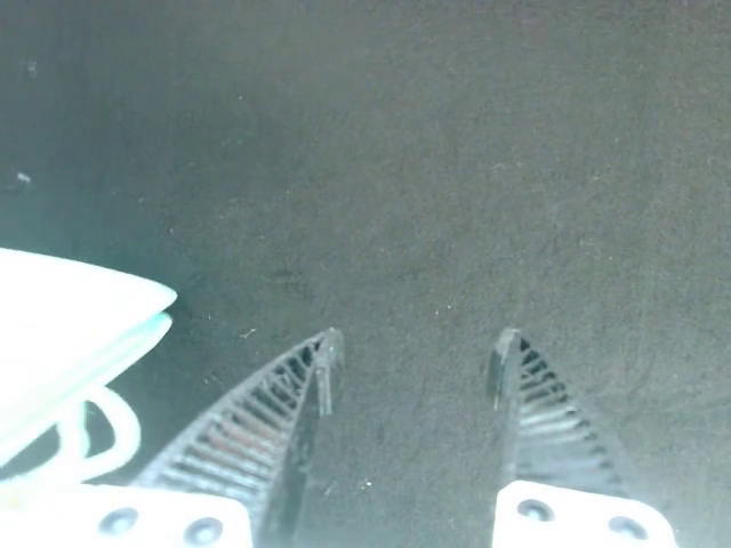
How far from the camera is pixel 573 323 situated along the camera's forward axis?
0.847 ft

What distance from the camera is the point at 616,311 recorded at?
25.8 centimetres

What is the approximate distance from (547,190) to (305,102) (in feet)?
0.425

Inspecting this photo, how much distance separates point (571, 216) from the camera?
0.846ft

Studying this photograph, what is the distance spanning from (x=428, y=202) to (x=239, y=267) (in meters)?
0.102

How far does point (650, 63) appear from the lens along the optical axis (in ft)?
0.838

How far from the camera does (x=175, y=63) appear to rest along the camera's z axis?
26.2cm

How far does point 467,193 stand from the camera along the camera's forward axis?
0.259 m

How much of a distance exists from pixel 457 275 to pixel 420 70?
10.5 centimetres

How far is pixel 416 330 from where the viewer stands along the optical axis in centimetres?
26.0

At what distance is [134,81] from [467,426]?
243mm

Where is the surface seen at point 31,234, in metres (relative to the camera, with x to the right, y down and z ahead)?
(-0.177, -0.020, 0.265)

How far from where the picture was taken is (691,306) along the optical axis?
257 mm

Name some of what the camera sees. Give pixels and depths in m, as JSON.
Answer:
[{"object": "black table", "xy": [457, 171], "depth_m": 0.259}]

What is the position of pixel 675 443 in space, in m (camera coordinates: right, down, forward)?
(0.149, 0.085, 0.257)
